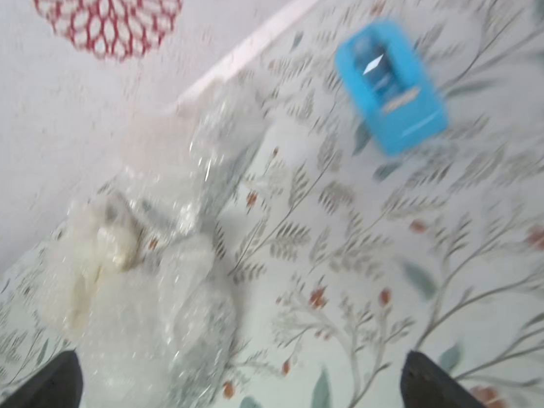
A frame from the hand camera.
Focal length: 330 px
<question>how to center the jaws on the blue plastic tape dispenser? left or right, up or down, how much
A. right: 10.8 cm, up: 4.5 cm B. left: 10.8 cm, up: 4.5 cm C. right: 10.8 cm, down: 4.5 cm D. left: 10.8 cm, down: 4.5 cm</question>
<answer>A</answer>
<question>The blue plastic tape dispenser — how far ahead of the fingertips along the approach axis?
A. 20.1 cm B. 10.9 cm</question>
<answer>A</answer>
